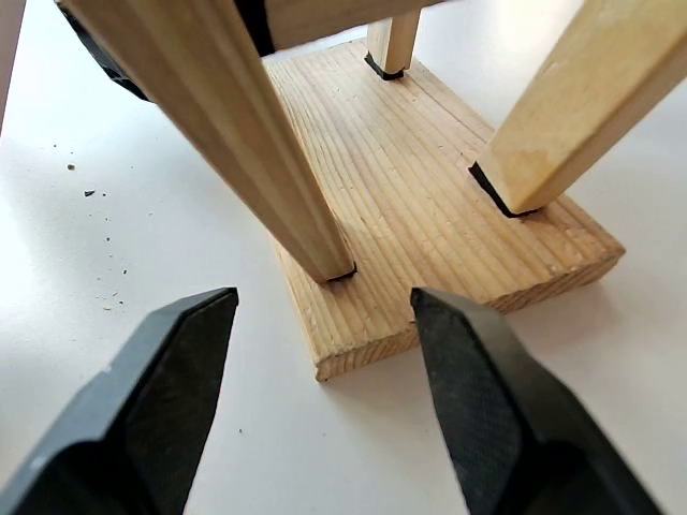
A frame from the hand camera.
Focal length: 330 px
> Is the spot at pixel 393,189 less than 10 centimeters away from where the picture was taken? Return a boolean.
false
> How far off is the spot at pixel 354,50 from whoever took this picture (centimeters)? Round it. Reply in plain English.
In camera coordinates, the spot at pixel 354,50 has a depth of 27 centimeters.
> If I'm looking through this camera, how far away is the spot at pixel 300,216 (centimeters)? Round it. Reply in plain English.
The camera sees the spot at pixel 300,216 at a depth of 10 centimeters.
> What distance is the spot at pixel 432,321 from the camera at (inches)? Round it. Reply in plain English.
The distance from the camera to the spot at pixel 432,321 is 4 inches.
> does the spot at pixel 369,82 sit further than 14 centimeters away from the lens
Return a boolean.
true
